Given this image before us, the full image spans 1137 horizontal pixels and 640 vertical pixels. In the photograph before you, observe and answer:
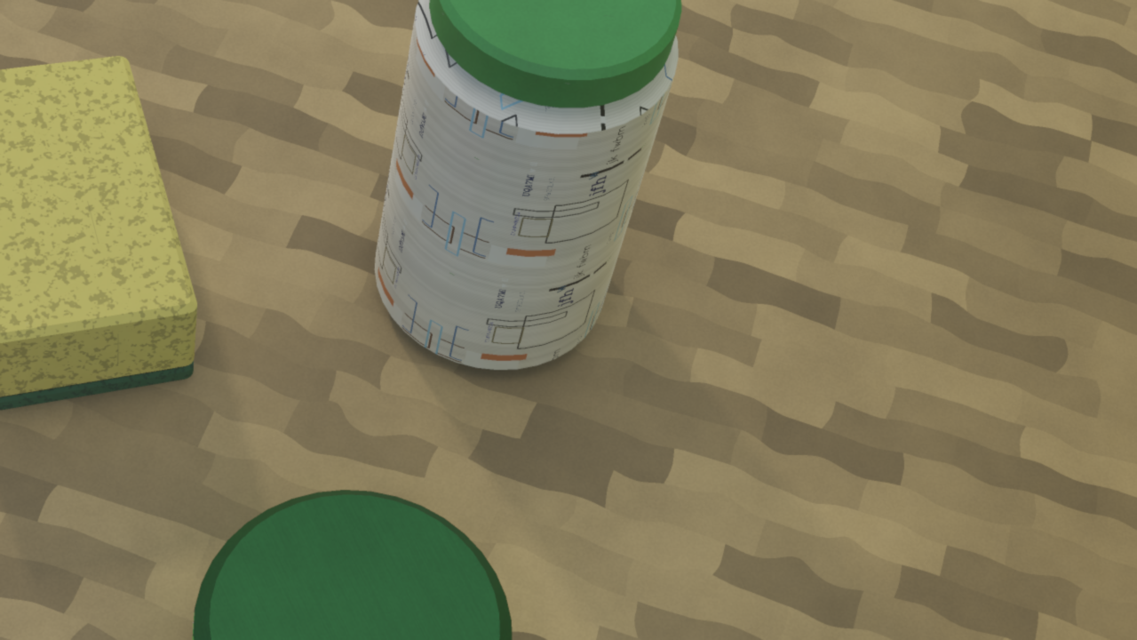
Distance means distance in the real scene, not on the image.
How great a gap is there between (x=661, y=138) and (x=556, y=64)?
7.13 inches

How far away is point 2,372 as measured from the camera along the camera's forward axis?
0.604 m

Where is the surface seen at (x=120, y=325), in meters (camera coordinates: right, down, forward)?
(-0.128, 0.002, 0.604)

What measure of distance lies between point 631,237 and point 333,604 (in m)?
0.192

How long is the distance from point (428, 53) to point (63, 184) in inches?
5.05

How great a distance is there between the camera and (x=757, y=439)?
66.1 centimetres

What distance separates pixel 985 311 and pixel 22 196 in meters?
0.315

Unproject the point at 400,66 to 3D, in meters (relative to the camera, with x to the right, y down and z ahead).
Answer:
(-0.058, -0.087, 0.728)

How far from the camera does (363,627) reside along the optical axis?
1.833ft

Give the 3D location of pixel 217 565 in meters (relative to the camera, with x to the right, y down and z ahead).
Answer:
(-0.094, 0.066, 0.564)

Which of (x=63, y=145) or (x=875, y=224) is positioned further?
(x=875, y=224)

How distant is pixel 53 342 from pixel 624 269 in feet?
0.624

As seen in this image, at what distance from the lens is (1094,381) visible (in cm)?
69.9

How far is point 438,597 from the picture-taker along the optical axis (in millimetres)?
568

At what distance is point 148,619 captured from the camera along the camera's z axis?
58.8cm

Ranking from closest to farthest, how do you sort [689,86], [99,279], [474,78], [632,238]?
[474,78] → [99,279] → [632,238] → [689,86]

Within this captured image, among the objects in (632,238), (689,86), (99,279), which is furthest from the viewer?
(689,86)

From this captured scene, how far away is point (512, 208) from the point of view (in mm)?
590

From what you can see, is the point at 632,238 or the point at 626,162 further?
the point at 632,238

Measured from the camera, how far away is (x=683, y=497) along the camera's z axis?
64.3 centimetres

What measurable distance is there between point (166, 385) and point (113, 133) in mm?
78

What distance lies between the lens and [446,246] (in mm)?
612

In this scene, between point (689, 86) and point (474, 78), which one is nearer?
point (474, 78)
